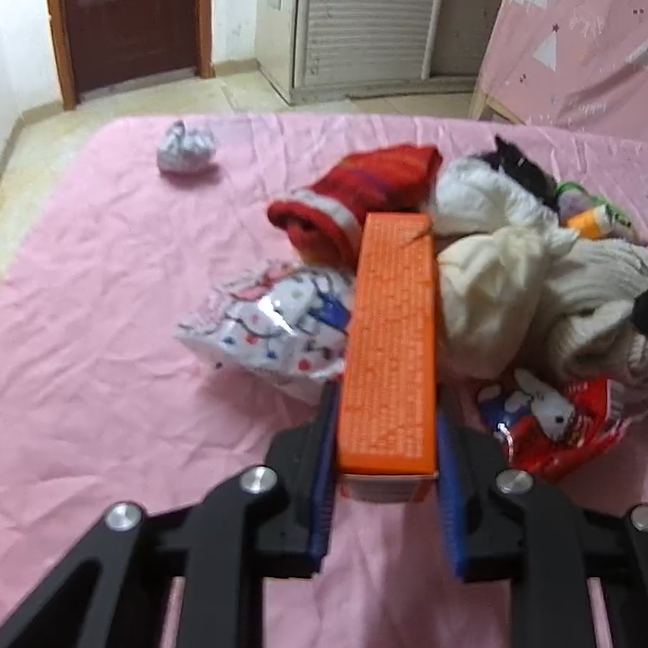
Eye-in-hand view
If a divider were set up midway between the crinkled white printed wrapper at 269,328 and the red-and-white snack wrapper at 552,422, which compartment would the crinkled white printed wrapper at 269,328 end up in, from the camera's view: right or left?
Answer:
left
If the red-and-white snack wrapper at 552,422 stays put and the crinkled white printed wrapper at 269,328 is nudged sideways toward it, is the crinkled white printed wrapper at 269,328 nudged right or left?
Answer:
right
